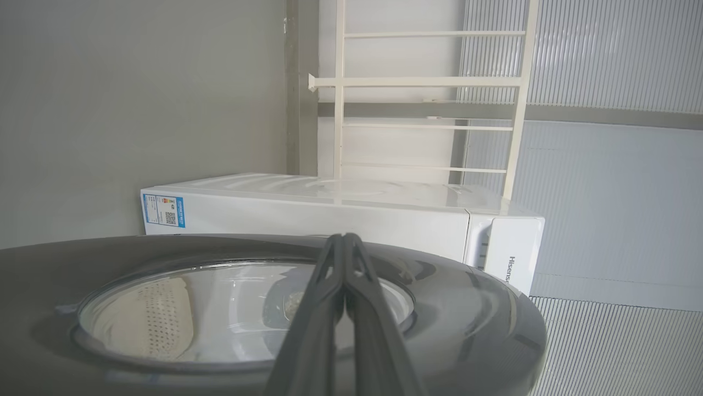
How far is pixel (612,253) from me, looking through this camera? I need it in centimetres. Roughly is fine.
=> 111 cm.
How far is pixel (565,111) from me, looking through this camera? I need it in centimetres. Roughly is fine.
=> 103 cm.
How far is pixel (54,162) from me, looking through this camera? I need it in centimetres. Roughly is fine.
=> 42 cm.
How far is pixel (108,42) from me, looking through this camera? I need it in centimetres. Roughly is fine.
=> 48 cm.
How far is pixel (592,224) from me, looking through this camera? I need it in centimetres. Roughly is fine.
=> 110 cm.
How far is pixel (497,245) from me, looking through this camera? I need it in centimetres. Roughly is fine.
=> 42 cm.
